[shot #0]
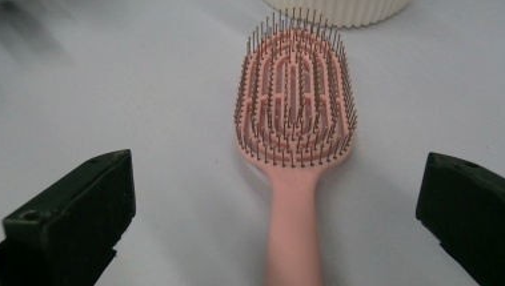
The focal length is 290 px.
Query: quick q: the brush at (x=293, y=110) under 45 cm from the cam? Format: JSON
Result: {"answer": true}
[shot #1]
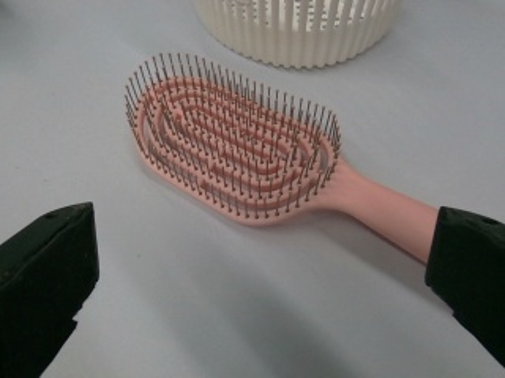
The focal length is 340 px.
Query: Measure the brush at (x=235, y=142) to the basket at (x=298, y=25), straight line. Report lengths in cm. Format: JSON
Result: {"answer_cm": 7.6}
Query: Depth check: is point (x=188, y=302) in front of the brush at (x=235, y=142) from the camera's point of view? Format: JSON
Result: {"answer": true}
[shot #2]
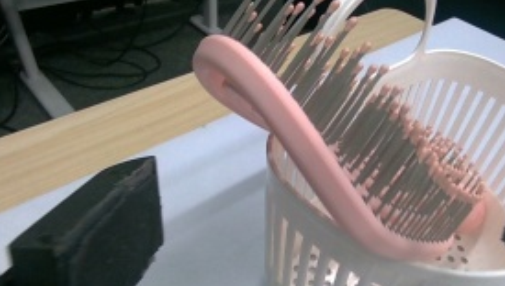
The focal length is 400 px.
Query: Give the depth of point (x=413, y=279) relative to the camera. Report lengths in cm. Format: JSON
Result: {"answer_cm": 12.1}
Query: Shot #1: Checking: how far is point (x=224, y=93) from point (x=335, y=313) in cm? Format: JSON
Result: {"answer_cm": 13.6}
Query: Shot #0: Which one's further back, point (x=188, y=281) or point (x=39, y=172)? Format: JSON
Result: {"answer": "point (x=39, y=172)"}
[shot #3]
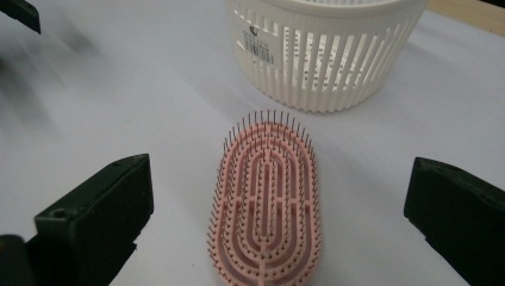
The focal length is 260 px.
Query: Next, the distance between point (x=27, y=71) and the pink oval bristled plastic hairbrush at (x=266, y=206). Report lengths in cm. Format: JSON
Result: {"answer_cm": 31.3}
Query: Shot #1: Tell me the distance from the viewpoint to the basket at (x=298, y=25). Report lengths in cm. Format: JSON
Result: {"answer_cm": 19.5}
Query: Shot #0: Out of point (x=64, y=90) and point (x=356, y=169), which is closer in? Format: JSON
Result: {"answer": "point (x=356, y=169)"}
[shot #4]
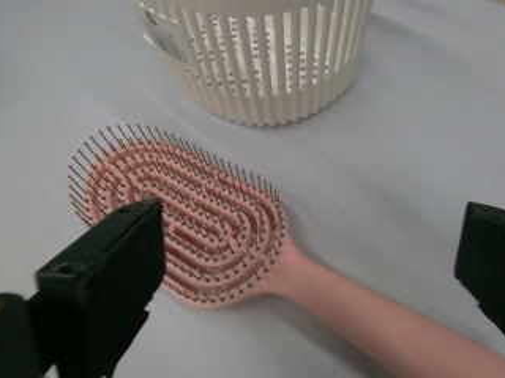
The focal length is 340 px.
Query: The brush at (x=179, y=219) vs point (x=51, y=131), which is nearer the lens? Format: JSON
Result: {"answer": "brush at (x=179, y=219)"}
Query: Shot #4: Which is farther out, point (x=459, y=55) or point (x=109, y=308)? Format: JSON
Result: {"answer": "point (x=459, y=55)"}
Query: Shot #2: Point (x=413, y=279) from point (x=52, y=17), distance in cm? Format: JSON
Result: {"answer_cm": 192.3}
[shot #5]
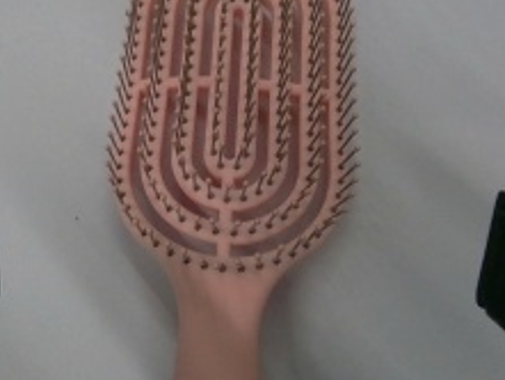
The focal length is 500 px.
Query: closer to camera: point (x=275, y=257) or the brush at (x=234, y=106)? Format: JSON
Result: {"answer": "point (x=275, y=257)"}
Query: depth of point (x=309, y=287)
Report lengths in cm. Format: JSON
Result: {"answer_cm": 15.2}
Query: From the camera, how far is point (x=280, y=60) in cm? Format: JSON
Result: {"answer_cm": 15.8}
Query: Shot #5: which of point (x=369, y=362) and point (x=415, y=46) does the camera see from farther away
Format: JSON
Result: {"answer": "point (x=415, y=46)"}
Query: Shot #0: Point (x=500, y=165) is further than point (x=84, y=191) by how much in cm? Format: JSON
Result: {"answer_cm": 9.7}
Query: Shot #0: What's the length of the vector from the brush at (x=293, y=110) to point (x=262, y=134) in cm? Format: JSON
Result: {"answer_cm": 2.8}
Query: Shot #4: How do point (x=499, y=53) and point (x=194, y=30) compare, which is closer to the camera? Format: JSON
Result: {"answer": "point (x=194, y=30)"}
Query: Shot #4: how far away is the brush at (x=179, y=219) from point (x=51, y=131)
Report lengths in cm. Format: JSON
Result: {"answer_cm": 12.9}
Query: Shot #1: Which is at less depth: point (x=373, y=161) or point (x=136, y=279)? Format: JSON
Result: {"answer": "point (x=136, y=279)"}
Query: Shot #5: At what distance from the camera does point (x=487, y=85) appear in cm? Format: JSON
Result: {"answer_cm": 17.3}
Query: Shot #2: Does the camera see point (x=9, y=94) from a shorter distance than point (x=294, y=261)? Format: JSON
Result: {"answer": false}
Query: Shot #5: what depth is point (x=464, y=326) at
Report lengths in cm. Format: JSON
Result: {"answer_cm": 15.2}
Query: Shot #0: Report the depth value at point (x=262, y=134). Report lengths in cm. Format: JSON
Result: {"answer_cm": 17.1}
